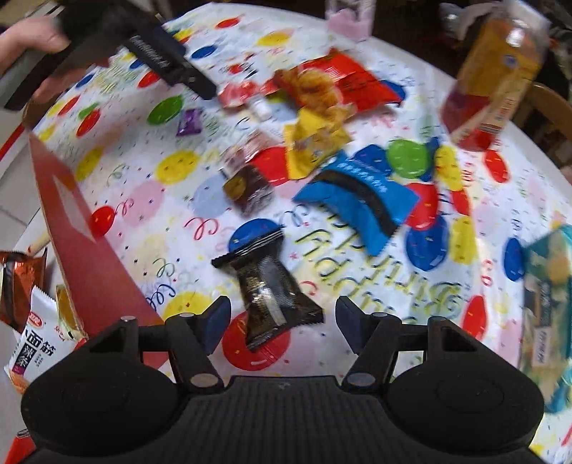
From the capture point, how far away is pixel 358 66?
21.2 centimetres

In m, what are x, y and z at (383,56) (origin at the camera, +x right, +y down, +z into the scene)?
(0.145, -0.263, 0.301)

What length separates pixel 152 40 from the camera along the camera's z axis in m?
0.127

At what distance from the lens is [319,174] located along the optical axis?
21.4cm

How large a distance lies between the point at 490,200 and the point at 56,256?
0.353 metres

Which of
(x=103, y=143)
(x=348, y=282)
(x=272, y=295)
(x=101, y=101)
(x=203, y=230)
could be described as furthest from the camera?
(x=101, y=101)

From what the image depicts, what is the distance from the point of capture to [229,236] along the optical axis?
217mm

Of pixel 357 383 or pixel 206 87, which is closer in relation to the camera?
pixel 357 383

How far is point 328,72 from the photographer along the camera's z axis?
209 mm

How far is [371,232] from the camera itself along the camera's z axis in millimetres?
189

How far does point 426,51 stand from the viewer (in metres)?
1.404

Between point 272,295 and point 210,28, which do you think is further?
point 210,28

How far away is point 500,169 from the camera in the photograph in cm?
22.6

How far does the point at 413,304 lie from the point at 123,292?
0.213m

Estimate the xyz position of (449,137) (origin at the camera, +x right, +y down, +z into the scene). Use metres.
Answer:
(0.180, -0.108, 0.234)

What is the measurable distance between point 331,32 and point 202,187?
9.80 inches

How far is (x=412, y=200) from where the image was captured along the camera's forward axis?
199 millimetres

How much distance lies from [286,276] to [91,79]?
0.531 metres

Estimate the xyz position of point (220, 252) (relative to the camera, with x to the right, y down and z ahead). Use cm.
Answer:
(-5.0, 1.2, 21.2)

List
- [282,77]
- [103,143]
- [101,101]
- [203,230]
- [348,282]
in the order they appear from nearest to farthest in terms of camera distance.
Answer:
[348,282]
[203,230]
[282,77]
[103,143]
[101,101]

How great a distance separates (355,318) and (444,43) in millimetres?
2440

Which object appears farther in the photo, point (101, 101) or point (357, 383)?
point (101, 101)

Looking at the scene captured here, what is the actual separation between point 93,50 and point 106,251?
17.1 cm
